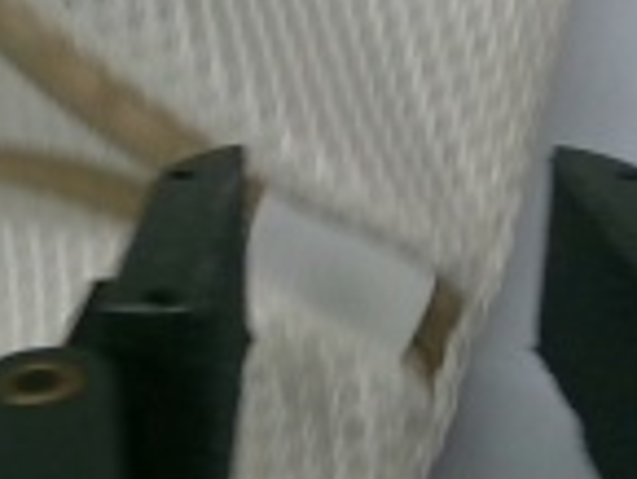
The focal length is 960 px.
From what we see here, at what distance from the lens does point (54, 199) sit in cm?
11.8

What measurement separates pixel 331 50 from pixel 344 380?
34 mm

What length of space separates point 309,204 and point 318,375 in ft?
0.059

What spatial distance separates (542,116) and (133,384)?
3.78 inches

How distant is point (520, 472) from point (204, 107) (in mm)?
59

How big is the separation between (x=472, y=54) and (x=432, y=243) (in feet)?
0.072

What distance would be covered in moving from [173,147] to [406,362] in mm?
34

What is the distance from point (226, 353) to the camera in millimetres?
76

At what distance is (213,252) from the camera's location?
0.254ft

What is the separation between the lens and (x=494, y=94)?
10.4 cm

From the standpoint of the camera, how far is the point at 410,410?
3.68 inches

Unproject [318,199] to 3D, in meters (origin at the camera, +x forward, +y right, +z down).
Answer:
(0.100, 0.000, -0.004)

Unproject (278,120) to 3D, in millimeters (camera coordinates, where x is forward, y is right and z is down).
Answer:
(100, -4, -13)

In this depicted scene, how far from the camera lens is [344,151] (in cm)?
10.0

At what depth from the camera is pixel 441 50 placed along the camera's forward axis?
0.334ft

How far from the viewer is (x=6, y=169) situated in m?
0.122

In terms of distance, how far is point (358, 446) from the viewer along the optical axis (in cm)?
9.2

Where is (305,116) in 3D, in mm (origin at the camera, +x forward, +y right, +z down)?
(100, -1, -13)
